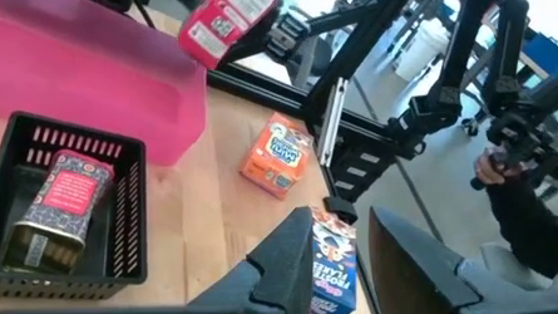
Input: Let me check the distance from the spot at <450, 118> to the spot at <16, 158>. I need it in centimetres.
Output: Roughly 70.4 cm.
Input: What's the distance from my viewpoint to the spot at <16, 158>? I need it in centimetres.
Output: Roughly 35.5 cm.
Input: Is the camera closer to the spot at <398, 184> than to the spot at <409, 281>? Reply YES or NO.
Output: NO.
Input: Tell me how far into the scene the spot at <512, 6> sits, measured from the camera. I need it in centimetres.
Output: Roughly 64.4 cm.
Input: Quick one: depth of the spot at <52, 89>? I need it in centimetres.
Output: Roughly 38.9 cm.
Input: What's the straight distance from the spot at <409, 281> over to the spot at <52, 89>? I need it in centimetres.
Output: Roughly 40.3 cm.
Input: Which is the more faraway one, the spot at <124, 254> or the spot at <450, 118>?
Output: The spot at <450, 118>.
Input: Estimate how far the spot at <512, 6> lies from the spot at <124, 254> in the physical scene. I need it in centimetres.
Output: Roughly 68.0 cm.
